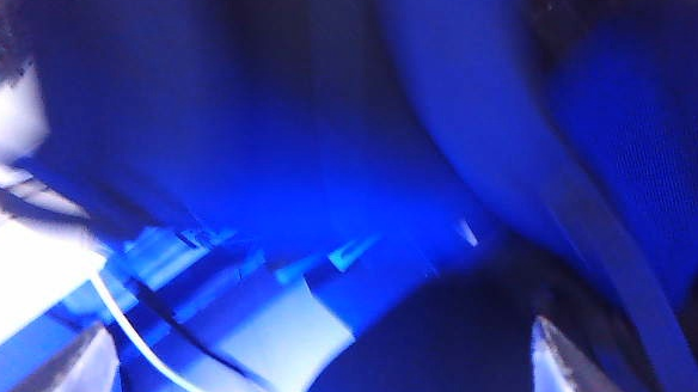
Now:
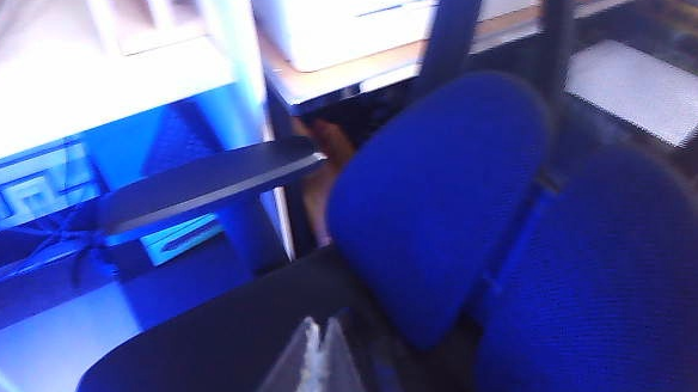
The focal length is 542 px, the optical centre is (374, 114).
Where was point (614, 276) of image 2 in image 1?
out of view
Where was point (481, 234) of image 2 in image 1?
out of view
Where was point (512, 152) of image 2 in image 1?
out of view
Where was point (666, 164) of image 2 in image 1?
out of view
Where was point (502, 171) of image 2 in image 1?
out of view
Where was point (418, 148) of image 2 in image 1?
[585, 109]
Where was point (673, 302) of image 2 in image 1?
out of view
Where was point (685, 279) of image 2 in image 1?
out of view
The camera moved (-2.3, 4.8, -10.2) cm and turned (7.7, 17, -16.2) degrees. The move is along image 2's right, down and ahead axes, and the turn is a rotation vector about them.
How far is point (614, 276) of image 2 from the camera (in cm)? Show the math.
In image 1: out of view, so can't triangulate
Depth ≈ 39.1 cm
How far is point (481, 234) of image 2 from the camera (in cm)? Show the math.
In image 1: out of view, so can't triangulate
Depth ≈ 50.2 cm
